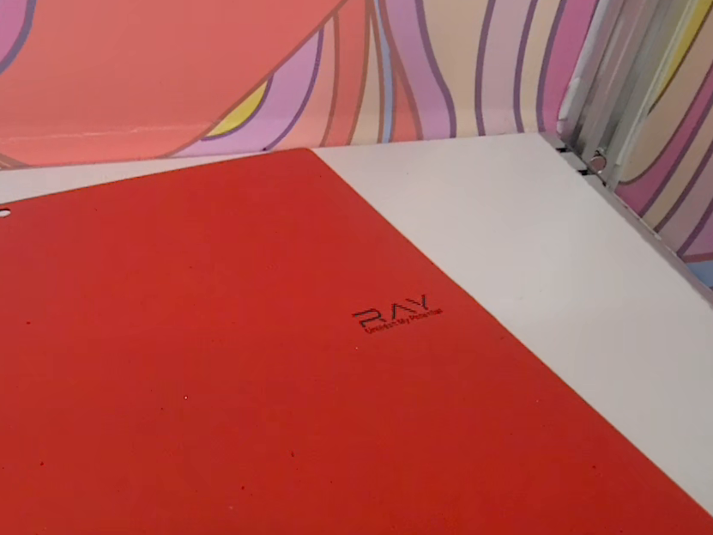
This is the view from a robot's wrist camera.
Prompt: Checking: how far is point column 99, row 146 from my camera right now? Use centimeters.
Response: approx. 38.9 cm

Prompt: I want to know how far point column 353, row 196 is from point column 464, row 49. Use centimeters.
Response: approx. 14.9 cm

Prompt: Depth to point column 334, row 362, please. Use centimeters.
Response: approx. 23.9 cm

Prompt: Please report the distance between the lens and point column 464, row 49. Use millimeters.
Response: approx. 431 mm

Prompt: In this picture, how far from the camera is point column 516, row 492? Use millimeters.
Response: approx. 206 mm

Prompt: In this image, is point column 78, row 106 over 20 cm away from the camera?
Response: yep

